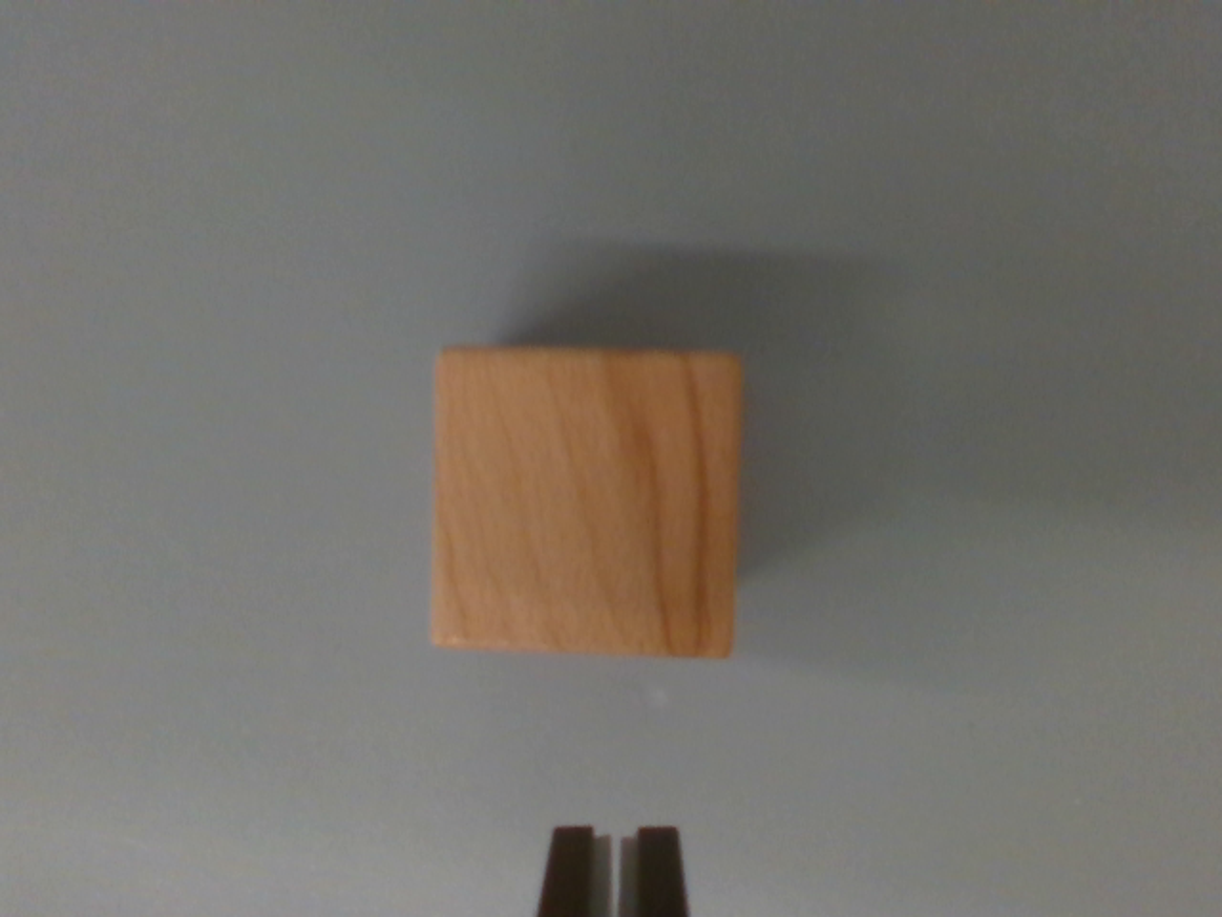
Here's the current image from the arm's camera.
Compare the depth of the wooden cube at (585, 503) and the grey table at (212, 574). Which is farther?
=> The grey table
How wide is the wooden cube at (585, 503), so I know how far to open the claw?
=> 0.044 m
